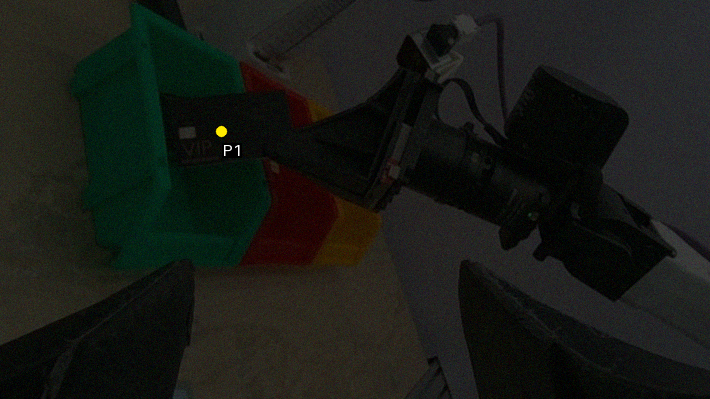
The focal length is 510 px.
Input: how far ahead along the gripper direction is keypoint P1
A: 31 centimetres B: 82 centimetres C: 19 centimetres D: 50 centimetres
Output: C: 19 centimetres
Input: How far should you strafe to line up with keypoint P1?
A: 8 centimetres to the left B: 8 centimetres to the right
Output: A: 8 centimetres to the left
